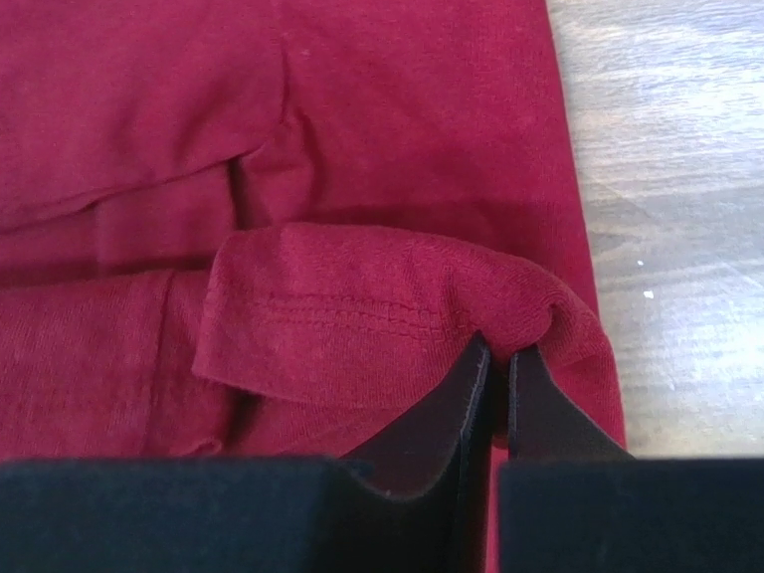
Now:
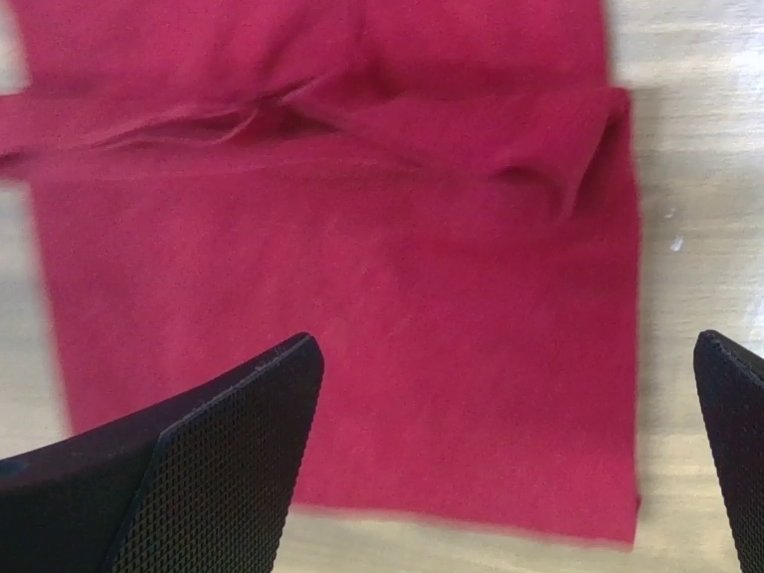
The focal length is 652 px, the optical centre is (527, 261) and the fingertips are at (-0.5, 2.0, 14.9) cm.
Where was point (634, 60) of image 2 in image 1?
[591, 108]
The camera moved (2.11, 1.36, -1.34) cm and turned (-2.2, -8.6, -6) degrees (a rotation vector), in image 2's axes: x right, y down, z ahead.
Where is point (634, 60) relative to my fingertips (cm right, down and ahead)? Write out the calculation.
Same point in image 1: (591, 108)
Lens distortion: small
With the camera's turn undone = (591, 108) rotated by (2.2, 8.6, 6) degrees = (711, 90)
Parallax in x = 711 - 634 = 77 px
Pixels from centre = 711 - 527 = 184 px
Depth = (focal length * move right - pixels from centre * move ahead) / parallax = (652 * 2.11 - 184 * (-1.34)) / 77 = (1375.72 - (-246.56)) / 77 = 1622.28 / 77 = 21.1 cm
Right of the camera = (x - centre x) * depth / focal length = (634 - 527) * 21.1 / 652 = 3.5 cm
Down from the camera = (y - centre y) * depth / focal length = (60 - 261) * 21.1 / 652 = -6.5 cm
From the fingertips = (right, down, depth) - fingertips = (3.5, -6.5, 21.1) - (-0.5, 2.0, 14.9) = (4.0, -8.5, 6.2) cm
Between the fingers? no
